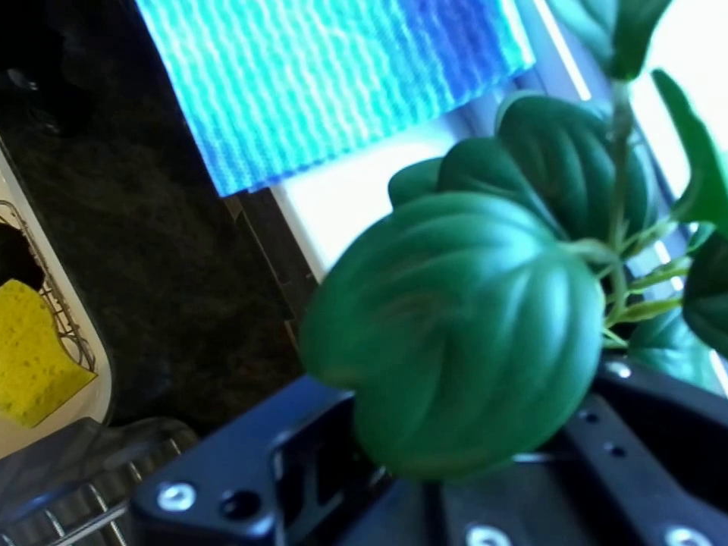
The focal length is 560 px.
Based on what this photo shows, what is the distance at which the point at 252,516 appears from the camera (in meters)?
0.085

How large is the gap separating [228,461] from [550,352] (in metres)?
0.055

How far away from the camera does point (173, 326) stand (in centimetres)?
46.9

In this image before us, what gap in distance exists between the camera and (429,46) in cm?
23.0

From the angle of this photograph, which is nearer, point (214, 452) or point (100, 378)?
point (214, 452)

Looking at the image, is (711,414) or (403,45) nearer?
(711,414)

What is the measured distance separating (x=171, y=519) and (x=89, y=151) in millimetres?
458

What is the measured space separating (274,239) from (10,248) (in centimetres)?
29.5

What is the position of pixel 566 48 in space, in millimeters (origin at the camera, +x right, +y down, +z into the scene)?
(81, -90, 225)

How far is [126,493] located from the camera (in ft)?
1.292

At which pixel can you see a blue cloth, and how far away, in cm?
(336,83), 22.8 cm

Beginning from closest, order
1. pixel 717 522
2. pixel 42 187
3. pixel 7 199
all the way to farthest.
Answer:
pixel 717 522
pixel 42 187
pixel 7 199

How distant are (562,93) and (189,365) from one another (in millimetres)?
364

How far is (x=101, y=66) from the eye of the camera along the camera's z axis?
0.476 metres

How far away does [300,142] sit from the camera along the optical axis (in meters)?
0.224

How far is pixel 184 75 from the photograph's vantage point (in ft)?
0.706

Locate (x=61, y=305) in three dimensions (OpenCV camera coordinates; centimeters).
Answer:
(-28.0, 3.1, 50.7)

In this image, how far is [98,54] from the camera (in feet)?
1.563
